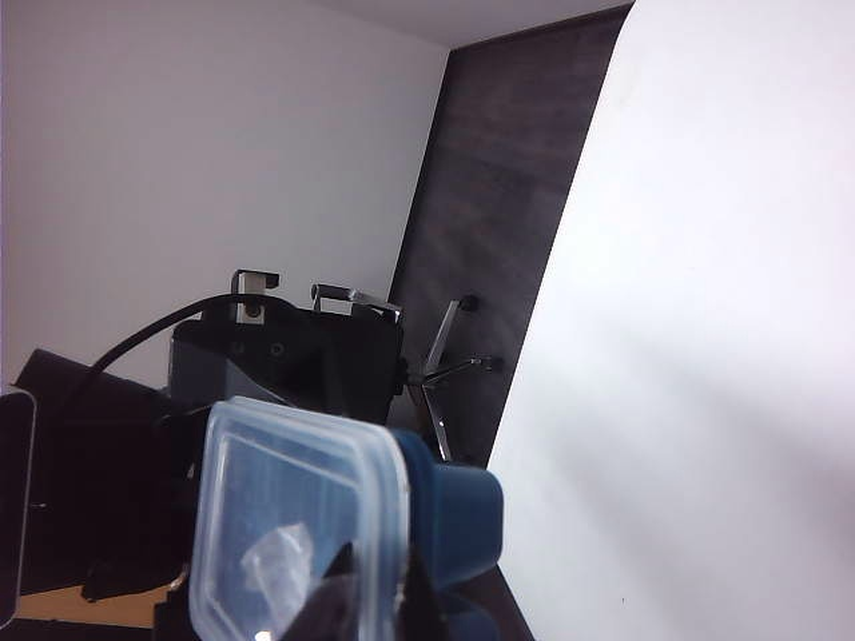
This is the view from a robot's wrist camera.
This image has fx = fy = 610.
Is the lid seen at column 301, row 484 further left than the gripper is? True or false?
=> True
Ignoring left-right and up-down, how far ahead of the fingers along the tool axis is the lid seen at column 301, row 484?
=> 30 millimetres
